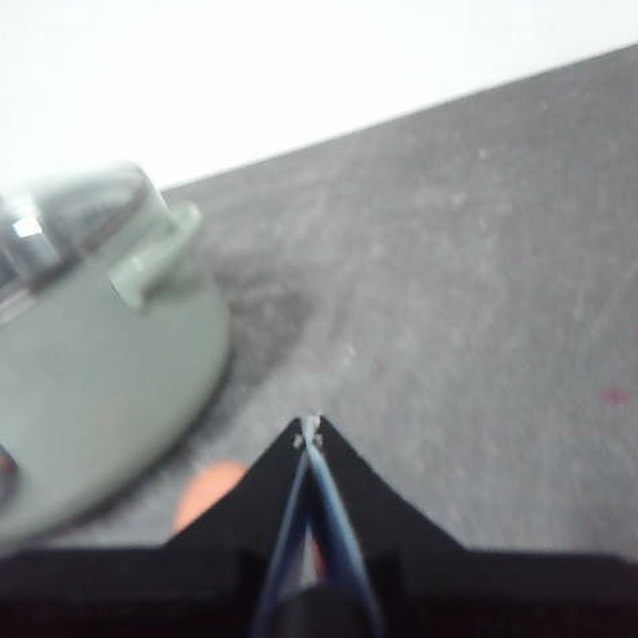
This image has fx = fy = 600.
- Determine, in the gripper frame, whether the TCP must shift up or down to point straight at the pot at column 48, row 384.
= down
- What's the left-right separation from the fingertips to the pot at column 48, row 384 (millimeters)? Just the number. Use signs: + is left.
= 130
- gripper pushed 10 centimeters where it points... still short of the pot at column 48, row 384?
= yes
